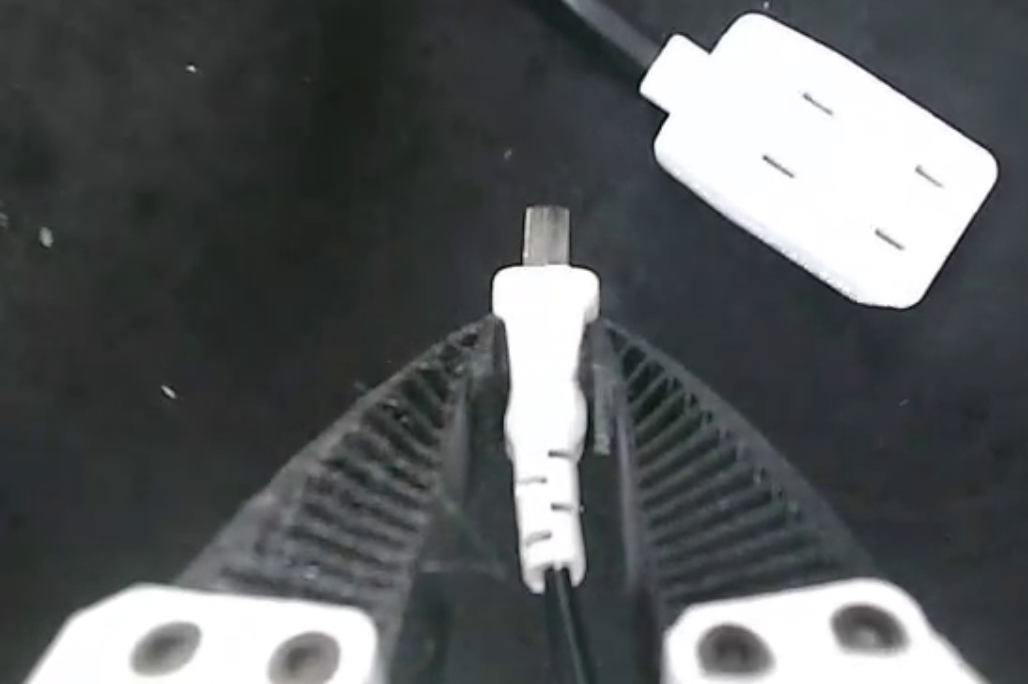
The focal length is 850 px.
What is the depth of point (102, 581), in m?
0.159
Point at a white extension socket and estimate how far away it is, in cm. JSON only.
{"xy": [827, 158], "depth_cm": 13.5}
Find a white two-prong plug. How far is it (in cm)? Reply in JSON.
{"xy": [542, 365], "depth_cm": 12.4}
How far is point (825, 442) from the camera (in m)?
0.156
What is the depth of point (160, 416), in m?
0.159
